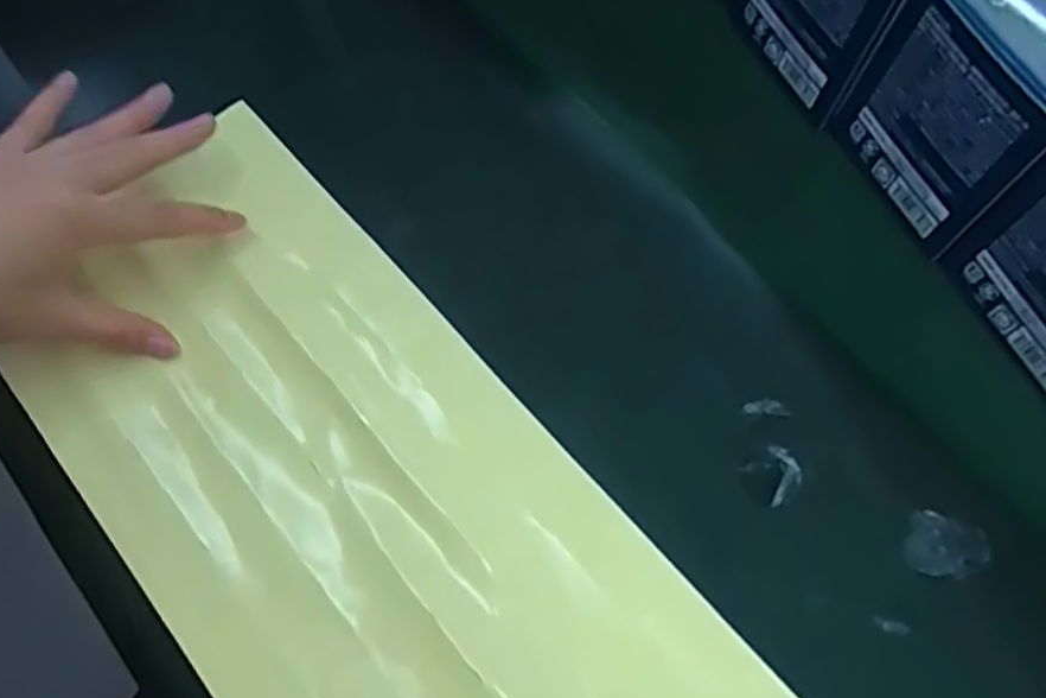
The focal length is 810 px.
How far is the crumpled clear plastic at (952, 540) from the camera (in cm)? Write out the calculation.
Edge pixels: (902, 548), (991, 548)
True size ~ 3.5 cm
Size in the image = 991 - 902 = 89 px
Depth = focal length * true size / size in the image = 810 * 3.5 / 89 = 31.9 cm
